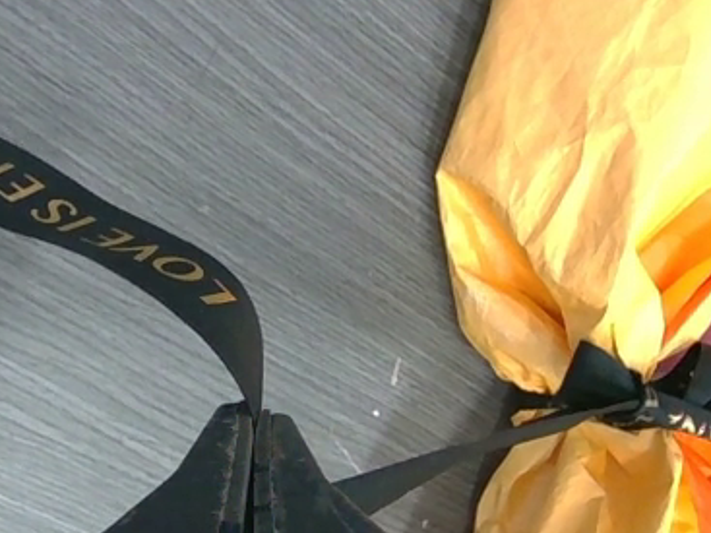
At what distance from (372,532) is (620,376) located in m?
0.24

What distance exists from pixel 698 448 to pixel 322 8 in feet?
0.72

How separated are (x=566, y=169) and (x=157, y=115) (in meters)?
0.14

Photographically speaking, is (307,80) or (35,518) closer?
(35,518)

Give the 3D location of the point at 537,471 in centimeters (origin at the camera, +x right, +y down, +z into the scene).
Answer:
(6.8, 7.9, 32.5)

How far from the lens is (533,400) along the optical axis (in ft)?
1.16

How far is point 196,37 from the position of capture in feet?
0.89

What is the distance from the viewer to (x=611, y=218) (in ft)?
0.94

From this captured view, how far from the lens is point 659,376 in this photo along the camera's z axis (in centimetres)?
33.2

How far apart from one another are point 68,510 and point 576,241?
0.633ft

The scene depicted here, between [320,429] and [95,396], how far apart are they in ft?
0.29

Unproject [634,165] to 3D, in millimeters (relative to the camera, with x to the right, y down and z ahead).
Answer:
(89, -32, 284)

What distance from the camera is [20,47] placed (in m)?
0.24

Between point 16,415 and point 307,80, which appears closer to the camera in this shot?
point 16,415

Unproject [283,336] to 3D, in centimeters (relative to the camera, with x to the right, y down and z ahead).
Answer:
(-2.7, 2.5, 29.9)

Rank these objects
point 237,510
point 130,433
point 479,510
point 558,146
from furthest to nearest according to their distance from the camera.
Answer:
point 479,510, point 558,146, point 130,433, point 237,510

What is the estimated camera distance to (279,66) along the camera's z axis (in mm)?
288

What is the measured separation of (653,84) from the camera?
0.28m

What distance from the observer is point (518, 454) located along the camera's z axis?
1.083ft

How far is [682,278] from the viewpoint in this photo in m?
0.33

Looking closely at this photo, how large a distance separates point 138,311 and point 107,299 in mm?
11

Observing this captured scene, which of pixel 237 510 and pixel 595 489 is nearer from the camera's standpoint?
pixel 237 510

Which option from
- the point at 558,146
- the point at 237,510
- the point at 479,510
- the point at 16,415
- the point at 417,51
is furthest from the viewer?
the point at 479,510
